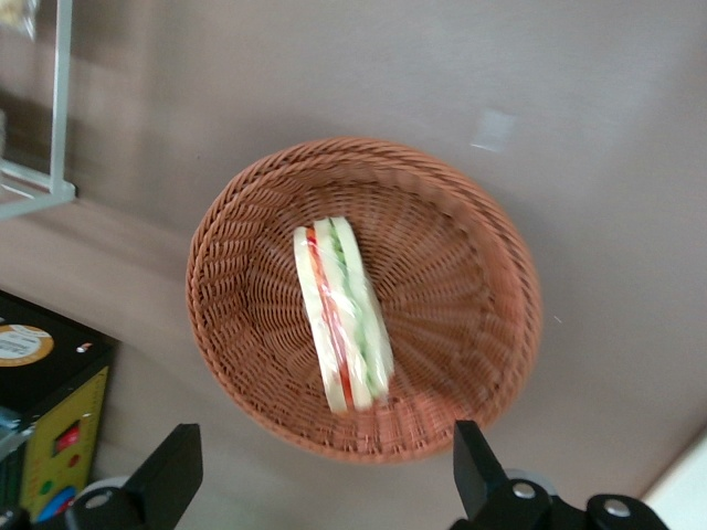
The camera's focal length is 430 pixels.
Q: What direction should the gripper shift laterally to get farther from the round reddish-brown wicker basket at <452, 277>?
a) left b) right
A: a)
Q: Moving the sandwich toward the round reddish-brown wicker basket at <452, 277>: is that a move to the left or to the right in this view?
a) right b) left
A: a)
